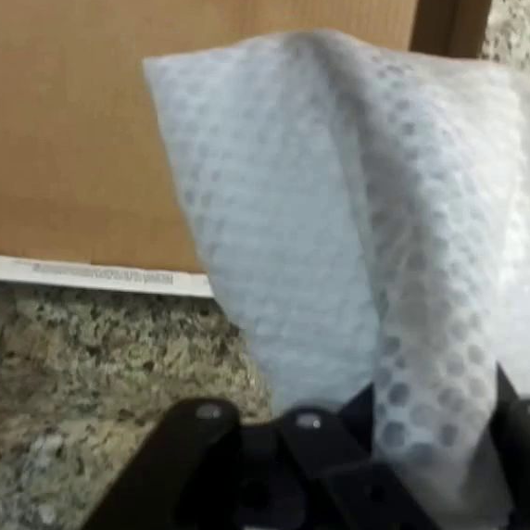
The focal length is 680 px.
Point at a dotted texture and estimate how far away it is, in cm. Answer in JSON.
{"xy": [422, 209], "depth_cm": 14.0}
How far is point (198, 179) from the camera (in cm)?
15.9
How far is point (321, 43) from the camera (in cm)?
16.0
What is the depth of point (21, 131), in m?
0.43
